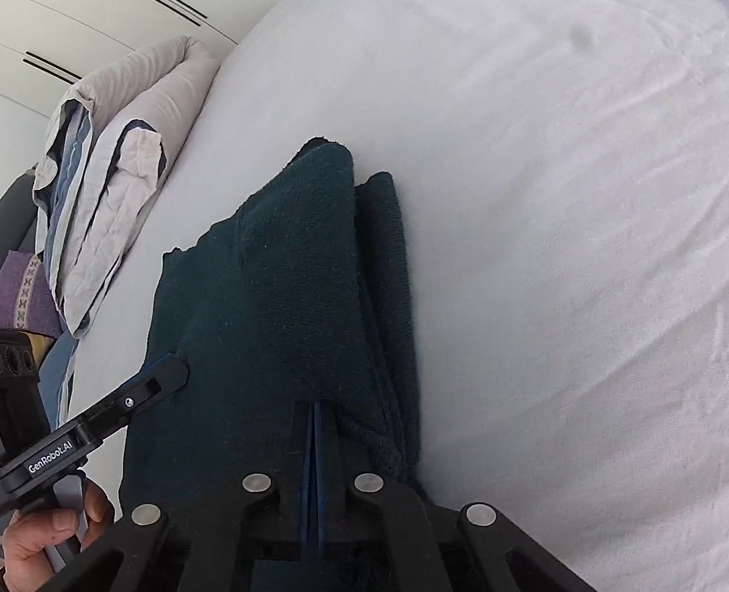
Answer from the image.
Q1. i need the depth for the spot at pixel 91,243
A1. I'd estimate 65.0 centimetres.

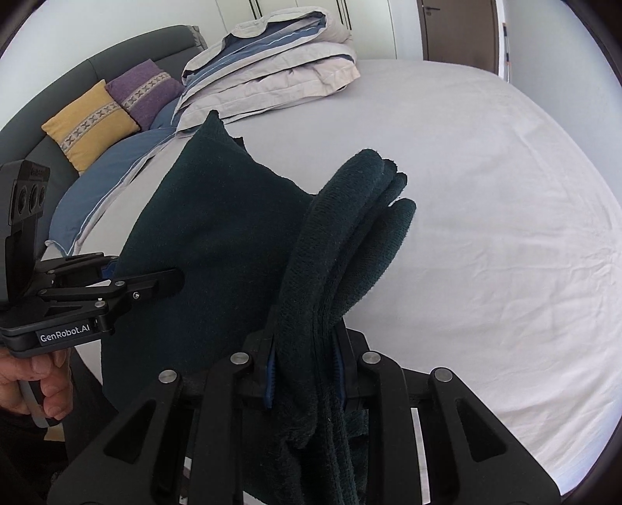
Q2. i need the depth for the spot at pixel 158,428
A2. I'd estimate 4.1 centimetres.

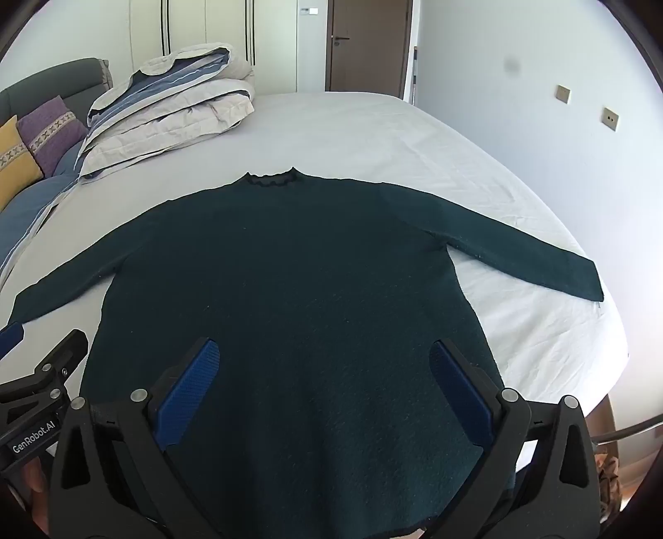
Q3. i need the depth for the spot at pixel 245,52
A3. I'd estimate 161.8 centimetres.

